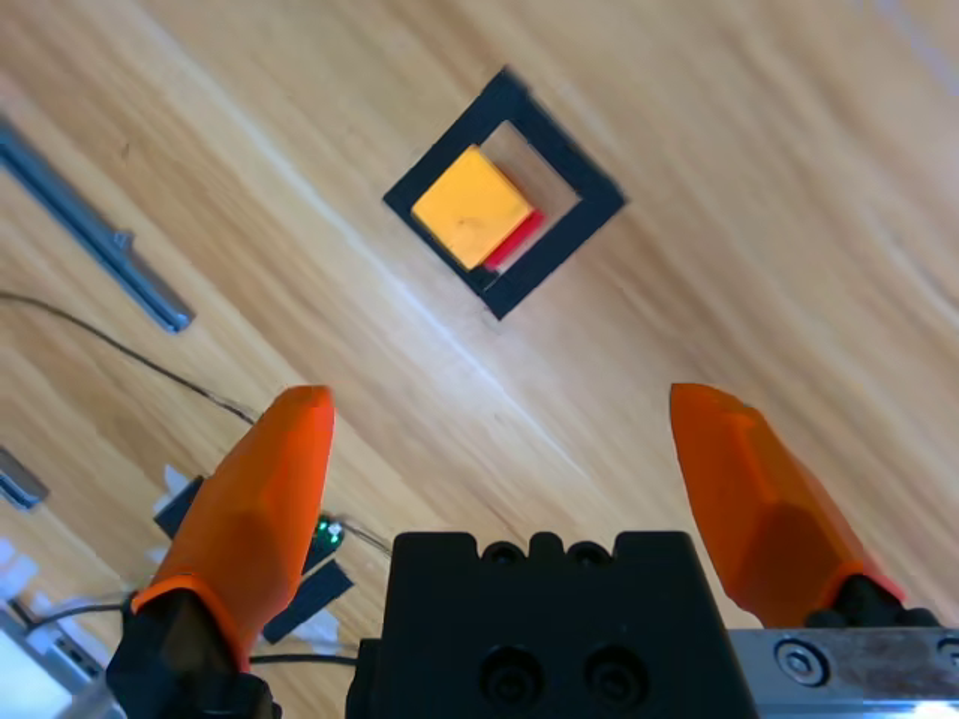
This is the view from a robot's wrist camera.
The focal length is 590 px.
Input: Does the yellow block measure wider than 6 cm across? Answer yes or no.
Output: no
